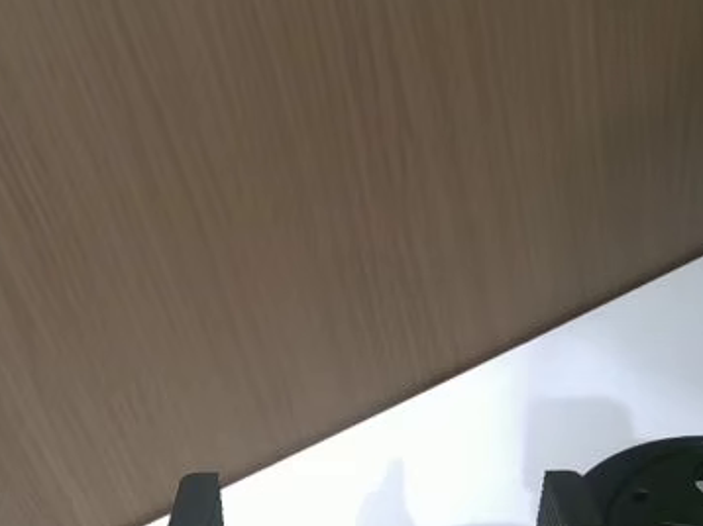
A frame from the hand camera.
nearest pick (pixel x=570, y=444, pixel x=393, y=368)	pixel x=570, y=444
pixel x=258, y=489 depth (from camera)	40.0cm
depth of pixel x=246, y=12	35.4cm
